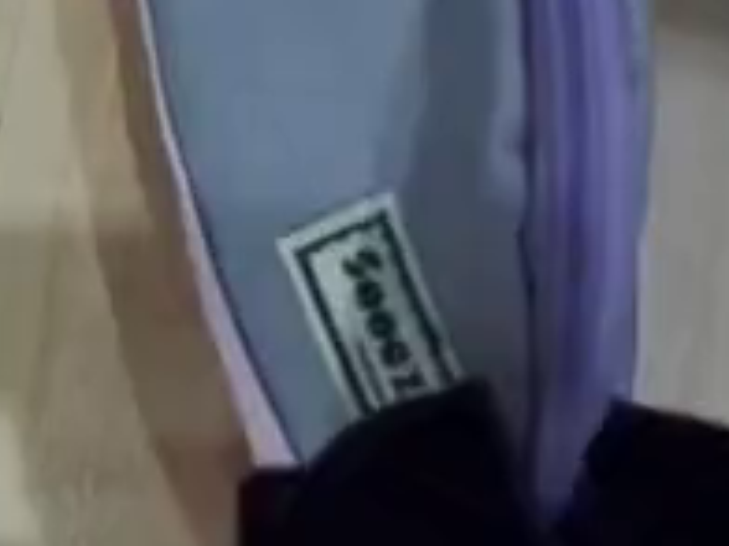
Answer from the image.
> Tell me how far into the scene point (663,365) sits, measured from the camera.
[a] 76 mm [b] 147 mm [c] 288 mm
c
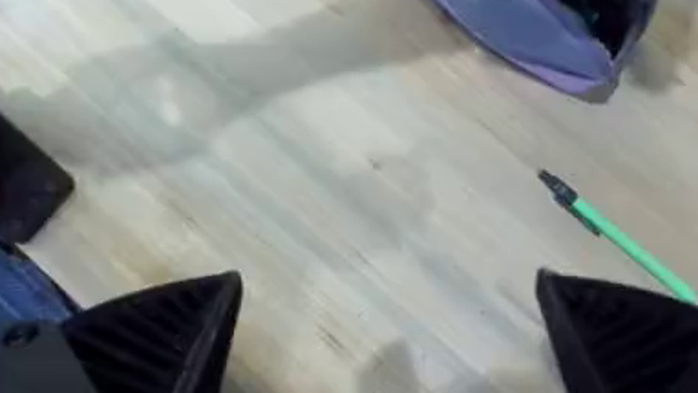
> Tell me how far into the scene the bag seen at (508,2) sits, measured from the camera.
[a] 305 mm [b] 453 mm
b
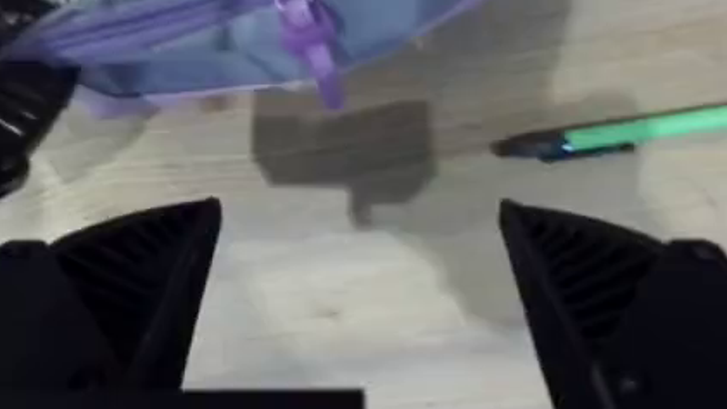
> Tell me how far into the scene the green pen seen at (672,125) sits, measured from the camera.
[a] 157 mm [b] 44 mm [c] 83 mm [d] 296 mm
d
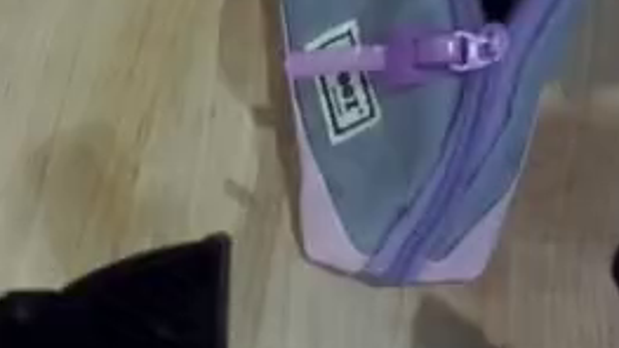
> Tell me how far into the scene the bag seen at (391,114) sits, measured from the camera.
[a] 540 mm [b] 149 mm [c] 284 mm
c
